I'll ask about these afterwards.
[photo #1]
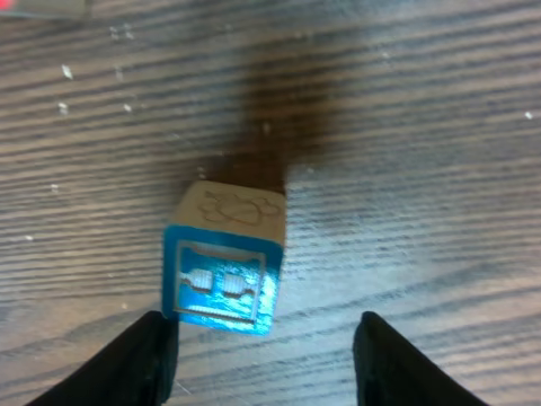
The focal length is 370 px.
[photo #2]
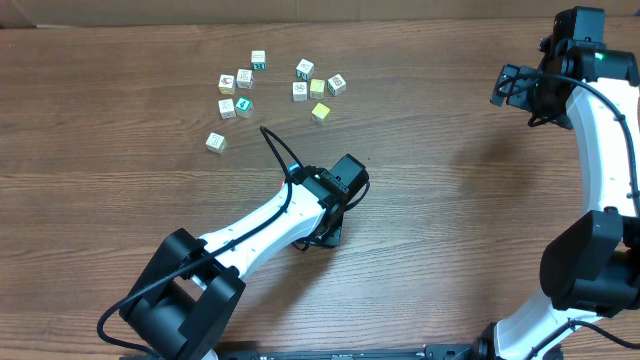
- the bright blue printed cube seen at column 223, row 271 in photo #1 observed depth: 87 millimeters.
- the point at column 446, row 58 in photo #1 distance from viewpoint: 97 millimeters.
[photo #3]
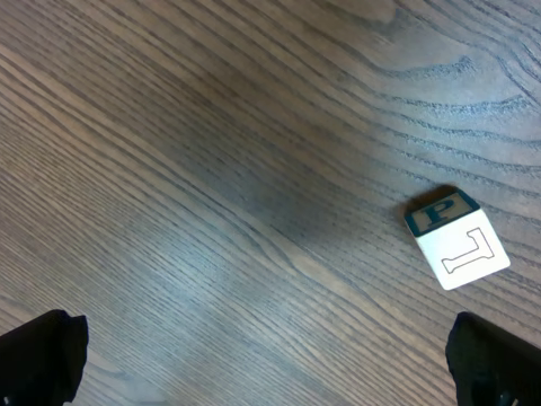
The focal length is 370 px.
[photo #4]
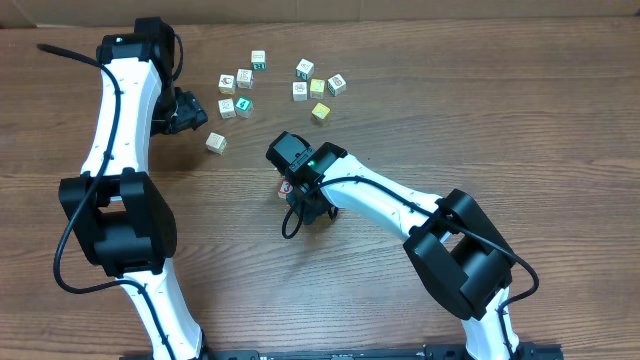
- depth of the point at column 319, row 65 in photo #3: 176 millimeters.
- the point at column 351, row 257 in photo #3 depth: 205 millimeters.
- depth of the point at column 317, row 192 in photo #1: 114 millimeters.
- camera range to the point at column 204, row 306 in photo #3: 231 millimeters.
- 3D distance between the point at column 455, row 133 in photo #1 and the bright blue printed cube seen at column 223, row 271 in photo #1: 75 millimeters.
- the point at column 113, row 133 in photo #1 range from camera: 109 millimeters.
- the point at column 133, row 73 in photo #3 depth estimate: 190 millimeters.
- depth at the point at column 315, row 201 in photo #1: 115 millimeters.
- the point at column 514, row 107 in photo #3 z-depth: 170 millimeters.
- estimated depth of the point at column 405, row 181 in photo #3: 187 millimeters.
